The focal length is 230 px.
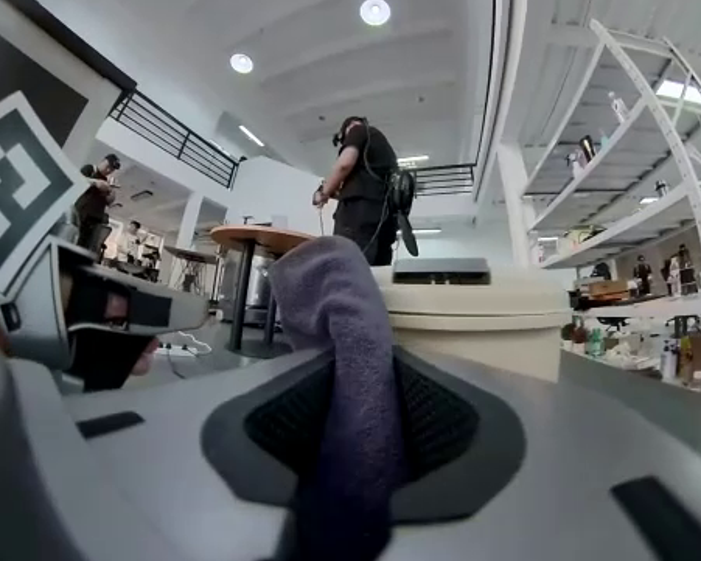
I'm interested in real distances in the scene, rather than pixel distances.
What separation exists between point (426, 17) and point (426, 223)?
463.9 centimetres

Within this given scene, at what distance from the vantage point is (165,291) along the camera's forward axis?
0.139m

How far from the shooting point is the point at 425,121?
562.9cm

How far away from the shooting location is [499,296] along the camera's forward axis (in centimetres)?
13.3

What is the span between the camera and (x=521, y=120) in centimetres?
187.2

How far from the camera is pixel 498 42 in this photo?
1.231 meters

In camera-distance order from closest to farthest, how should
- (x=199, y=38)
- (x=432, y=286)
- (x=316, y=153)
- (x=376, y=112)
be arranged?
(x=432, y=286), (x=199, y=38), (x=376, y=112), (x=316, y=153)

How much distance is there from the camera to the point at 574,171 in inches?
46.41

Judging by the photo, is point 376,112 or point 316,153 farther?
point 316,153

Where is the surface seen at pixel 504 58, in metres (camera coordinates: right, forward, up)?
(1.523, 1.366, 2.102)

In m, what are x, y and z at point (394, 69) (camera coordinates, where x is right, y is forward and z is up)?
(0.995, 4.035, 4.888)

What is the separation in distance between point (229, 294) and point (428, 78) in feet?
20.326

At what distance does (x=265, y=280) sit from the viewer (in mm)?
2597

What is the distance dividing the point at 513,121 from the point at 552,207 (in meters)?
1.298

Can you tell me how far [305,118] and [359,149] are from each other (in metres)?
6.259

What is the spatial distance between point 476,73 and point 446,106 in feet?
5.841

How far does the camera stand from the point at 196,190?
14.954 feet

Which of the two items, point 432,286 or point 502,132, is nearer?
point 432,286

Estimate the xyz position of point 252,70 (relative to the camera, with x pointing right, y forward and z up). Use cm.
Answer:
(-253.2, 409.7, 499.6)

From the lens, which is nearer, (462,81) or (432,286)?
(432,286)

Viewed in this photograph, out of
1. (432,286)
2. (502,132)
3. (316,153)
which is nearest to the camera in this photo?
(432,286)

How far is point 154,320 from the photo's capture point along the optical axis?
13.2cm

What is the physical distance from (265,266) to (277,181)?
2.975m
